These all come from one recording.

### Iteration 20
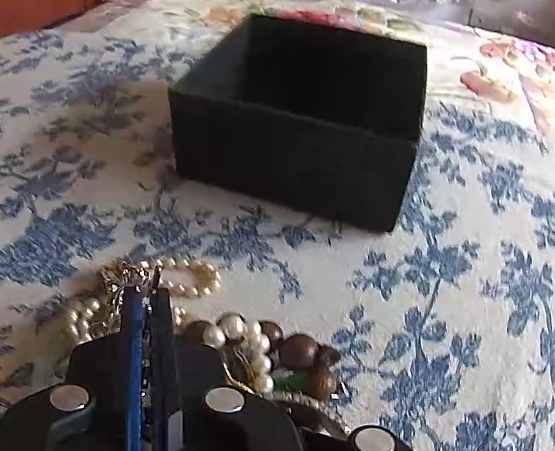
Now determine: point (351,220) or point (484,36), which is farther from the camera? point (484,36)
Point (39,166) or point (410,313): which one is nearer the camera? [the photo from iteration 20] point (410,313)

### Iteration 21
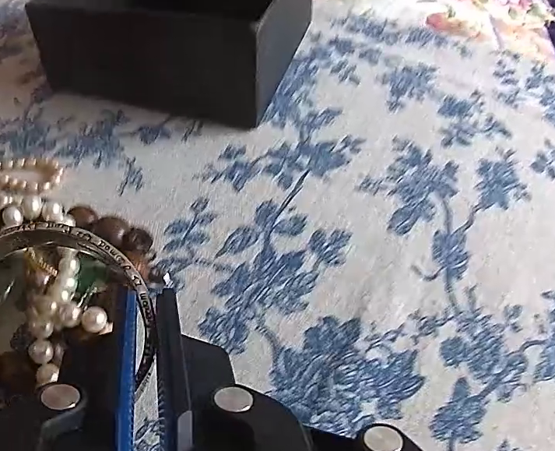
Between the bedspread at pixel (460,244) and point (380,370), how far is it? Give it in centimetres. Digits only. 6.8
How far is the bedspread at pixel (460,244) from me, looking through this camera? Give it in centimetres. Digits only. 19.1
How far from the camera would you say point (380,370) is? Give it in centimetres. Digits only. 15.4

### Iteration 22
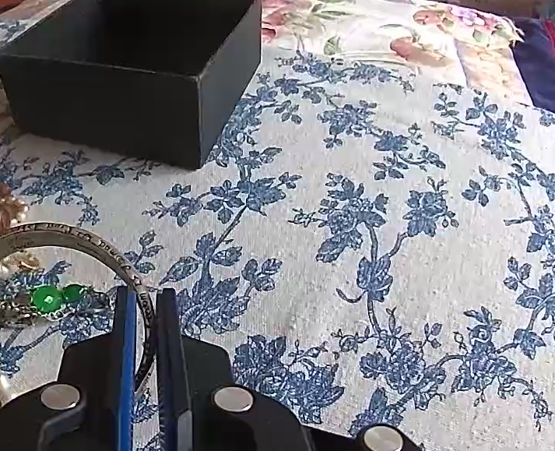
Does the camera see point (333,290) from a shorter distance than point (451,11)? yes
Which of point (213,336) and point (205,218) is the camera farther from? point (205,218)
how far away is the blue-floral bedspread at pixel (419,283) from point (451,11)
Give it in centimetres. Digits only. 126.4
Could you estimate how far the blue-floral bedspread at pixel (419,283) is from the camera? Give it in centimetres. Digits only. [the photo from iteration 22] 21.3
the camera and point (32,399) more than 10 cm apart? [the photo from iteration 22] no

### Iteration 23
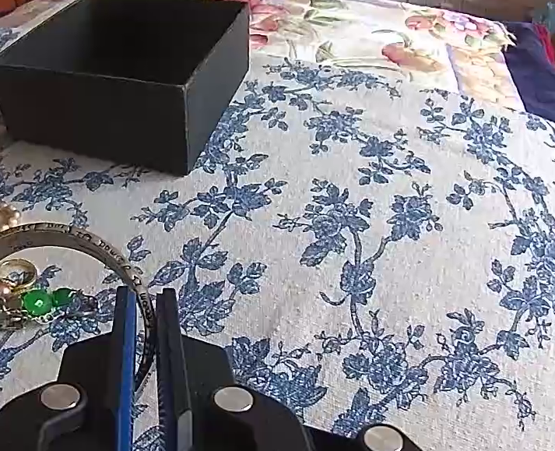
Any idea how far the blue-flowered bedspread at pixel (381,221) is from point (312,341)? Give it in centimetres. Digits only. 8.1
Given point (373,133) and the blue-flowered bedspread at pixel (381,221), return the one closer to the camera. blue-flowered bedspread at pixel (381,221)
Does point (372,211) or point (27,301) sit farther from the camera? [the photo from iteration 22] point (372,211)
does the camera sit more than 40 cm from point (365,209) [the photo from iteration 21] no
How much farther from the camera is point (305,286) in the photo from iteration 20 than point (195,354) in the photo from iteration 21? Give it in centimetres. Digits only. 12.6
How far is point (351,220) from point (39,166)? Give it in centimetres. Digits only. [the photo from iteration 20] 18.9
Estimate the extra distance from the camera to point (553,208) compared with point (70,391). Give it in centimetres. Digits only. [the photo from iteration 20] 20.1
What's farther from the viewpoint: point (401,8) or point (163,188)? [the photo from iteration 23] point (401,8)
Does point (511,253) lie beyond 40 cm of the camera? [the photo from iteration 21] no
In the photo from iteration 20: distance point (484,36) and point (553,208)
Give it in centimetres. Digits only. 111.9
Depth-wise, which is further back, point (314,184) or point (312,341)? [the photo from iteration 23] point (314,184)
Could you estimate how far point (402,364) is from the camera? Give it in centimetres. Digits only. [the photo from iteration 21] 15.6
